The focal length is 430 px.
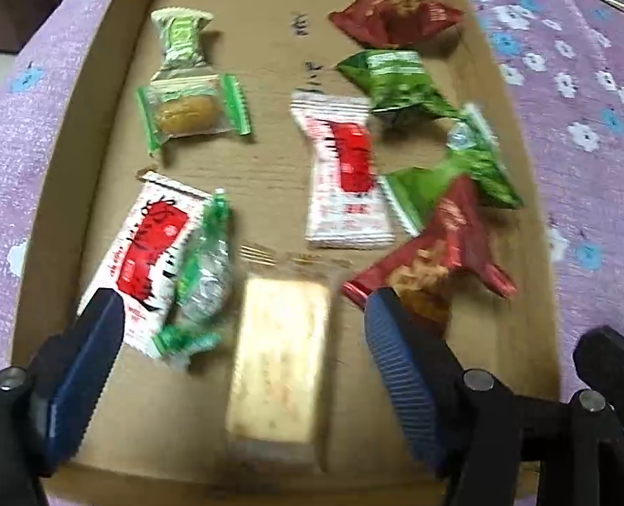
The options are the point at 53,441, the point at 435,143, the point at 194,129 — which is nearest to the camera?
the point at 53,441

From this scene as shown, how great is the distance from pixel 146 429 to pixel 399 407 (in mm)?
109

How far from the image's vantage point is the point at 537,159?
22.3 centimetres

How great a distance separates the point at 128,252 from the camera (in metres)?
0.16

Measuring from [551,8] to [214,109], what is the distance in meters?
0.30

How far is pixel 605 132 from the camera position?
0.24 m

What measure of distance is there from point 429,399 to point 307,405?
0.271 ft

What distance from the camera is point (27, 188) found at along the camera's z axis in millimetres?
170

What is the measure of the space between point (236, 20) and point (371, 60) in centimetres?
9.3

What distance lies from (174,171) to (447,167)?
0.12m

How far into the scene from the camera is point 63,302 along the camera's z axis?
154 millimetres

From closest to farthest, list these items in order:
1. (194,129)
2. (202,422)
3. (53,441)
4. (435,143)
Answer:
1. (53,441)
2. (202,422)
3. (194,129)
4. (435,143)

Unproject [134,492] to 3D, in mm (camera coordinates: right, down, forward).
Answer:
(-58, 89, 126)

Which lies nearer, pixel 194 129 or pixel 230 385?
pixel 230 385

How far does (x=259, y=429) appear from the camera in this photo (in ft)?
0.49

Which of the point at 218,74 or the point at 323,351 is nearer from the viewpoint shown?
the point at 323,351

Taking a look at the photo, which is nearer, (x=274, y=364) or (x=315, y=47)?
(x=274, y=364)

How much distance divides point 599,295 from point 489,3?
0.21 metres

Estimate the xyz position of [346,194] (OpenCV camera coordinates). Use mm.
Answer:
(14, -24, 172)

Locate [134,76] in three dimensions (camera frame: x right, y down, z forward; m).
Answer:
(-0.095, -0.095, 0.201)

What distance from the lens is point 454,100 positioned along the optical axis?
226 millimetres

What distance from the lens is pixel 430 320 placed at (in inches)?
6.39

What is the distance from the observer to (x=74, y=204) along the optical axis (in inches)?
6.38
